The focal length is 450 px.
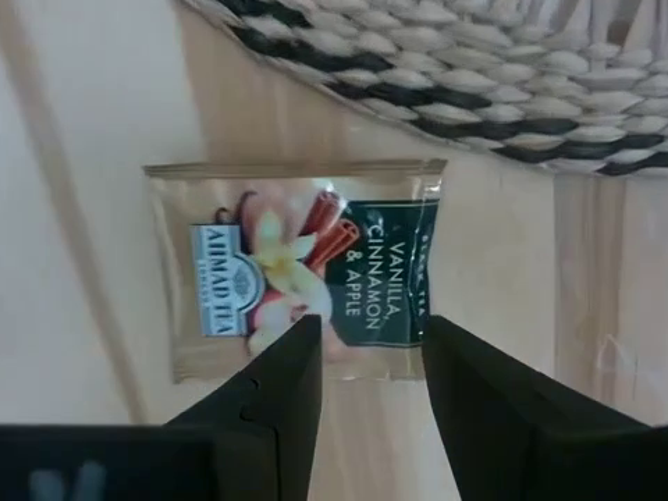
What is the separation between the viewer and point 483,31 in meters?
0.101

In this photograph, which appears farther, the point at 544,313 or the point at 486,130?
the point at 544,313

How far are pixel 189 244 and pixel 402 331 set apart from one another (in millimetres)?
63

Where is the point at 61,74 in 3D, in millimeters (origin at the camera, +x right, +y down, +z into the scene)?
(-65, -42, 106)

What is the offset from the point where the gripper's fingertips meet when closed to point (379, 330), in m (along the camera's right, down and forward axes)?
(0.003, 0.003, 0.018)

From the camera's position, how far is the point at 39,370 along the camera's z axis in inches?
5.09

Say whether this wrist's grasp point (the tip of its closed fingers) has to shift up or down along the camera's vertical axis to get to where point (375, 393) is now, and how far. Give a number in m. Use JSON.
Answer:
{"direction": "down", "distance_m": 0.024}

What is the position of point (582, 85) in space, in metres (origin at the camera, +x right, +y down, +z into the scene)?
(0.058, -0.038, 0.105)

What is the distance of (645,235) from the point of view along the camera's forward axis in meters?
0.124

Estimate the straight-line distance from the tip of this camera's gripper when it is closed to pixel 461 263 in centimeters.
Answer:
3.4

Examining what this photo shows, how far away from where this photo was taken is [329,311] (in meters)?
0.125

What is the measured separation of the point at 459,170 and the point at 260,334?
6.9 centimetres

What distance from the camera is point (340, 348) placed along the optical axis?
12.9cm

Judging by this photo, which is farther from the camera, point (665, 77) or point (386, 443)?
point (386, 443)

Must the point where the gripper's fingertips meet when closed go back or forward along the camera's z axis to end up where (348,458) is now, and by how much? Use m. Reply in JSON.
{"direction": "forward", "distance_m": 0.035}

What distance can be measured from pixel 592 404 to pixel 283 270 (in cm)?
7.7

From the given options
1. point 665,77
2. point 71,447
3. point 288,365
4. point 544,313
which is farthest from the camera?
point 544,313

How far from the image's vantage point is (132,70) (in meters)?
0.106

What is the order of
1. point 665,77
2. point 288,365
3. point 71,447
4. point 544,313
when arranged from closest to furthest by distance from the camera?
point 71,447, point 288,365, point 665,77, point 544,313

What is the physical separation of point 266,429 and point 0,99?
0.106 metres

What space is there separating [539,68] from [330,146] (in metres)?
0.051

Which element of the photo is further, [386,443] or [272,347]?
[386,443]

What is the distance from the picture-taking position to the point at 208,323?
0.408ft

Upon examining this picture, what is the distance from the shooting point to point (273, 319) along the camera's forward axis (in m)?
0.125

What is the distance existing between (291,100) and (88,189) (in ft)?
0.185

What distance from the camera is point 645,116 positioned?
0.357 ft

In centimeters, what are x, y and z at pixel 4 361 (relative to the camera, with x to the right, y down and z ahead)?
(-9.5, 3.2, 12.8)
